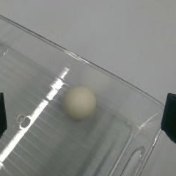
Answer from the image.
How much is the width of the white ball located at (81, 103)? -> about 0.041 meters
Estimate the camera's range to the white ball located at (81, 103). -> about 0.189 meters
